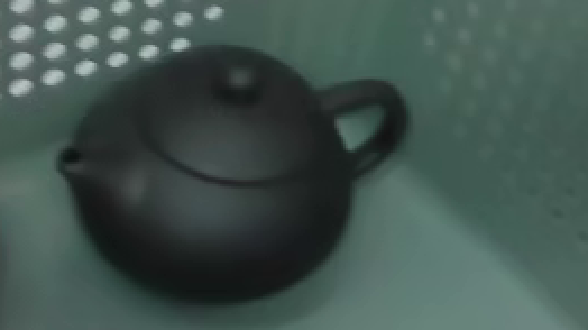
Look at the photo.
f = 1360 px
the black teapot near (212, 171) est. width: 8 centimetres
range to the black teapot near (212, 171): 36 centimetres
